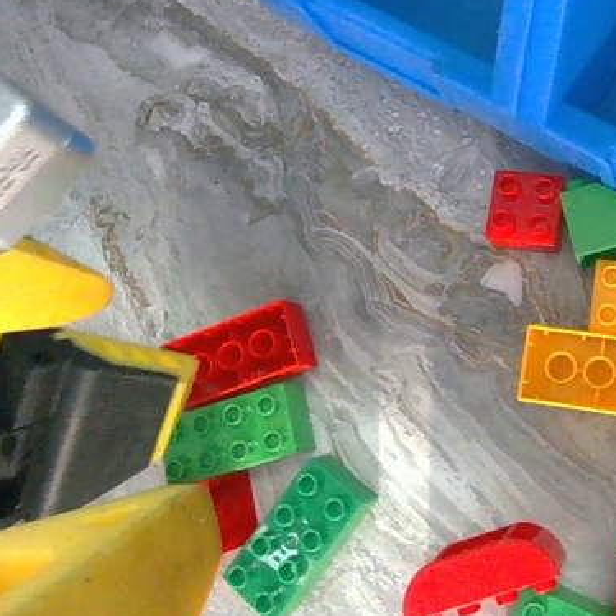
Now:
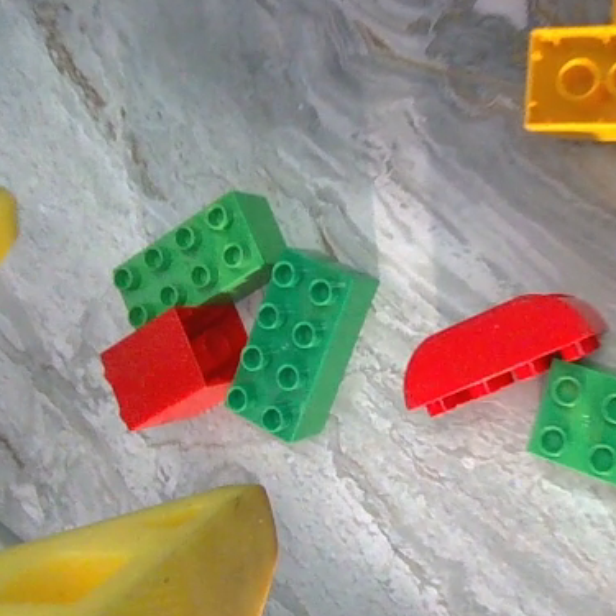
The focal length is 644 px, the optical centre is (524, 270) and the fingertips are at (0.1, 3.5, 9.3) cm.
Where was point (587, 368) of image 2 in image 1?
[551, 596]
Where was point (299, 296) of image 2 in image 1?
[314, 505]
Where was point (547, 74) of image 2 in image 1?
[538, 359]
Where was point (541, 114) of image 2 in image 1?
[531, 390]
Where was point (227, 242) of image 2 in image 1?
[269, 429]
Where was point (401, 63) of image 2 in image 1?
[417, 315]
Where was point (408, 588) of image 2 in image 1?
out of view
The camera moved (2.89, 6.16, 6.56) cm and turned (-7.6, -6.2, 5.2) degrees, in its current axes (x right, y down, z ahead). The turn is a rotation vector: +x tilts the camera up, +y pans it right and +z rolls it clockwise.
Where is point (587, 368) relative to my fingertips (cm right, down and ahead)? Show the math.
In image 1: (551, 596)
Lens distortion: small
Corrected for the turn = (551, 596) rotated by (7.6, 6.2, -5.2) degrees = (643, 492)
Disparity in y = 492 - 368 = 124 px
Pixels from centre = 492 - 270 = 222 px
Depth = (focal length · move down - pixels from centre · move ahead) / disparity = (644 · 6.16 - 222 · 6.56) / 124 = (3967.04 - 1456.32) / 124 = 2510.72 / 124 = 20.2 cm
Right of the camera = (x - centre x) · depth / focal length = (587 - 524) · 20.2 / 644 = 2.0 cm
Down from the camera = (y - centre y) · depth / focal length = (368 - 270) · 20.2 / 644 = 3.1 cm
From the fingertips = (right, down, depth) - fingertips = (2.0, 3.1, 20.2) - (0.1, 3.5, 9.3) = (1.9, -0.4, 10.9) cm
Between the fingers? no
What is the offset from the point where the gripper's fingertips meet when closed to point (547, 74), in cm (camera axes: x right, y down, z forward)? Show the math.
In image 1: (538, 359)
Lens distortion: small
Corrected for the turn = (538, 359) rotated by (7.6, 6.2, -5.2) degrees = (612, 269)
Disparity in y = 269 - 74 = 195 px
Pixels from centre = 269 - 270 = -1 px
Depth = (focal length · move down - pixels from centre · move ahead) / disparity = (644 · 6.16 - (-1) · 6.56) / 195 = (3967.04 - (-6.56)) / 195 = 3973.6 / 195 = 20.4 cm
Right of the camera = (x - centre x) · depth / focal length = (547 - 524) · 20.4 / 644 = 0.7 cm
Down from the camera = (y - centre y) · depth / focal length = (74 - 270) · 20.4 / 644 = -6.2 cm
From the fingertips = (right, down, depth) - fingertips = (0.7, -6.2, 20.4) - (0.1, 3.5, 9.3) = (0.6, -9.7, 11.1) cm
Between the fingers? no
